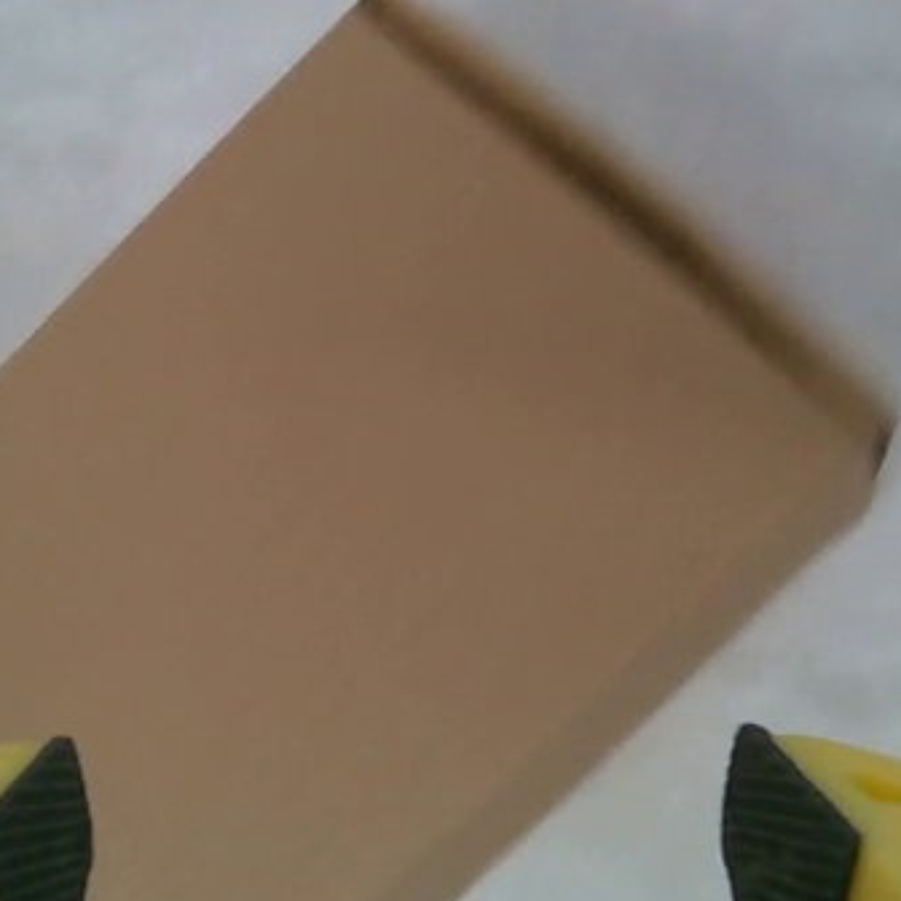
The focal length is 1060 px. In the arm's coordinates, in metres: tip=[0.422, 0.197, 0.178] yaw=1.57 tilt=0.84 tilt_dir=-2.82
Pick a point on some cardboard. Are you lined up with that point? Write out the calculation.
Cardboard: at (414, 449)
Going straight down, the gripper lands at: (647, 769)
Error right in the picture: about -0.036 m
Error up in the picture: about 0.065 m
Picture right, in the arm's axes = (cos(yaw), sin(yaw)) = (cos(1.57), sin(1.57)) = (0.001, 1.000)
Picture up, in the arm's axes = (-sin(yaw), cos(yaw)) = (-1.000, 0.001)
Move = error right * picture right + error up * picture up = -0.036 * (0.001, 1.000) + 0.065 * (-1.000, 0.001) = (-0.065, -0.036) m
New position = tip + move = (0.422, 0.197) + (-0.065, -0.036) = (0.357, 0.161) m
Length of the move = sqrt((-0.065)^2 + (-0.036)^2) = 0.074 m
Lined up (within 0.02 m)? 0.074 >= 0.02, so no
